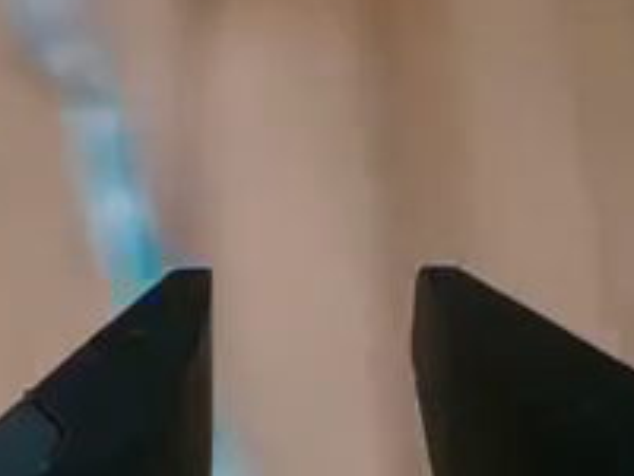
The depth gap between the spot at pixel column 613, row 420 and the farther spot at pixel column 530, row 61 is 18 cm.
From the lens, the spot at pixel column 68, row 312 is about 23 cm away.
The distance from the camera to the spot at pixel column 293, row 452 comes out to 21 cm.
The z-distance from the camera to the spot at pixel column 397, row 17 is 26 cm.
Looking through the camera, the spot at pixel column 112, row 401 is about 7 cm away.
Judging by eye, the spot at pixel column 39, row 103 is 25 cm from the camera.
